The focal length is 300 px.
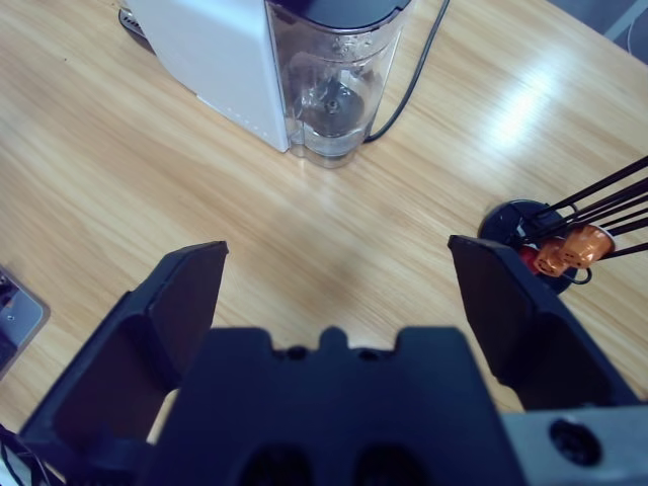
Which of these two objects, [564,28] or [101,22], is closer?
[101,22]

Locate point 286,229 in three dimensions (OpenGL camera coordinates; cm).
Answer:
(-4.9, 3.0, -32.2)

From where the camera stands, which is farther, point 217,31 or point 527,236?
point 527,236

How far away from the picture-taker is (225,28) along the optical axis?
8.24 inches

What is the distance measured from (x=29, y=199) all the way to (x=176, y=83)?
0.20m

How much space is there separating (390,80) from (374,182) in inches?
5.39

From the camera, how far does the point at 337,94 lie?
0.23 meters

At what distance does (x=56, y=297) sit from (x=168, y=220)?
13.1cm

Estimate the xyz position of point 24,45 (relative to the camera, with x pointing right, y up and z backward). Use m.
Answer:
(-0.389, 0.269, -0.353)

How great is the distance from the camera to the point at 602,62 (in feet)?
1.28

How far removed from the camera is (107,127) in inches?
13.20

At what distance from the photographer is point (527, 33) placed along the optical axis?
393 millimetres

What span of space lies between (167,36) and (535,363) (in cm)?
36.4

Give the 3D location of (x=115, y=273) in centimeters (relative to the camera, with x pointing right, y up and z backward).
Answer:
(-21.8, -1.7, -30.3)

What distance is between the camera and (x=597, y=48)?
0.40 metres

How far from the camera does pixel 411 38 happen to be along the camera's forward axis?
1.248ft

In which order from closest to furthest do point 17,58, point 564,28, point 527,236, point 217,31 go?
point 217,31 < point 527,236 < point 17,58 < point 564,28

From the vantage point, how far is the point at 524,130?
361 mm

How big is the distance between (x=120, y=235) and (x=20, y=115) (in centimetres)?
20.2

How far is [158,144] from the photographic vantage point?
0.33 meters

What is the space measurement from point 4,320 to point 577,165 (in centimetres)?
63.7

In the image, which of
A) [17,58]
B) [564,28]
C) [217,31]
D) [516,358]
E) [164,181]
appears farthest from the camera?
[564,28]
